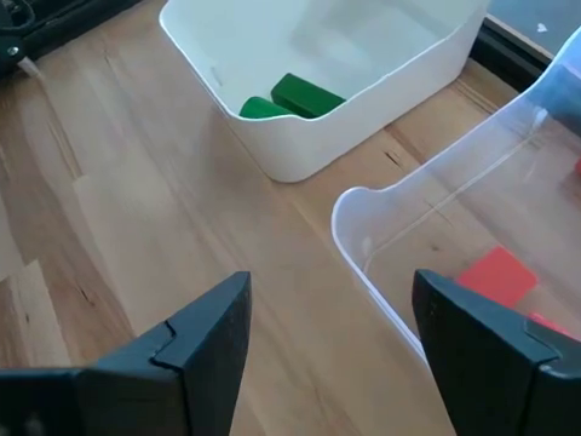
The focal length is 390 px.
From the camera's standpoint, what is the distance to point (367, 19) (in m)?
0.340

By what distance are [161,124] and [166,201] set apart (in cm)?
7.7

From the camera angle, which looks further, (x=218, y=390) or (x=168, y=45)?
(x=168, y=45)

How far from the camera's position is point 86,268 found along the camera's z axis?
0.933 feet

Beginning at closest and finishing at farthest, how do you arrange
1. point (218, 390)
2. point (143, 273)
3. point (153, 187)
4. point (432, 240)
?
point (218, 390) < point (432, 240) < point (143, 273) < point (153, 187)

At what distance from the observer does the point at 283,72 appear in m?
0.329

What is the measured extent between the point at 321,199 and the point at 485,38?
0.577 feet

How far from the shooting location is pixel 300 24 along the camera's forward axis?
13.29 inches

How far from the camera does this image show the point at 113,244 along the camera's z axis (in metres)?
0.290

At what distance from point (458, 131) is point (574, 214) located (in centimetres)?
9.2

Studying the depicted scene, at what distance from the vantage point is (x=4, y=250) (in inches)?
11.96

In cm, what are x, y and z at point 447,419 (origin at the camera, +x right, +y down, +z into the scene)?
(8.4, 10.8, 20.6)

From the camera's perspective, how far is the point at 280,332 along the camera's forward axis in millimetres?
241

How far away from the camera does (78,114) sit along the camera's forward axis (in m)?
0.356

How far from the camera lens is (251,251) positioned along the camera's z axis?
0.268 metres

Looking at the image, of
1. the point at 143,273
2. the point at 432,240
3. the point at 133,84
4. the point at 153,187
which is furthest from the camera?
the point at 133,84

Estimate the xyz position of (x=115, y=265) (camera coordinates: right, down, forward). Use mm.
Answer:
(-124, 34, 281)

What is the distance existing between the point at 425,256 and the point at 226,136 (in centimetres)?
17.6

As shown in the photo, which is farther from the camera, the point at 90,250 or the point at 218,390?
the point at 90,250

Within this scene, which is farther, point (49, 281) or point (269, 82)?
point (269, 82)

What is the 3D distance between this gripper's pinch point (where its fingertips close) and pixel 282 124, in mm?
130

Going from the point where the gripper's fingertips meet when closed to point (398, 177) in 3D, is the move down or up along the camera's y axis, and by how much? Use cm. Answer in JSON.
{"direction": "up", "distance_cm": 4.7}

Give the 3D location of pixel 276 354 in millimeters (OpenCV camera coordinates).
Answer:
(-8, 82, 236)

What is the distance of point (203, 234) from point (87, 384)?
0.809ft

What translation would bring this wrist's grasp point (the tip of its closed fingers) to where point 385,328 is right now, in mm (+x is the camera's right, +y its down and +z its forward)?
(43, 47, 123)

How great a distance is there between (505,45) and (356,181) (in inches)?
5.98

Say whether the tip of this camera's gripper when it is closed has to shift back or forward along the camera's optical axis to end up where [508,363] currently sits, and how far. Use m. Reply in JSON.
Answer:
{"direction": "back", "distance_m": 0.045}
